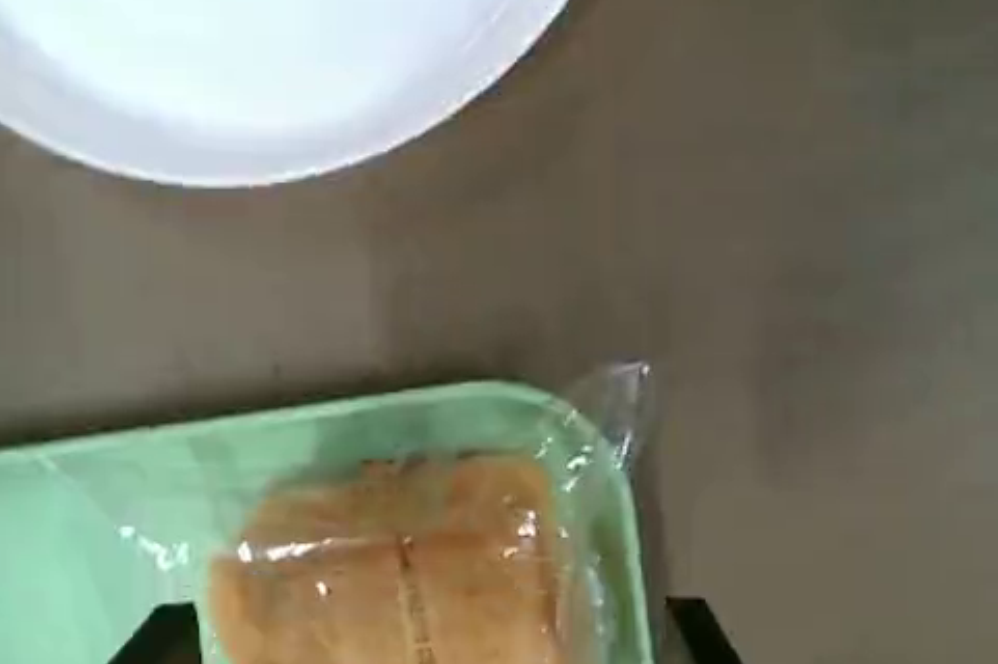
**Sideways move to line up with the white plate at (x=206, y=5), please.
A: 6 centimetres to the left
B: 6 centimetres to the right**
A

**Report the depth value at the white plate.
A: 19 centimetres
B: 12 centimetres
C: 7 centimetres**
A

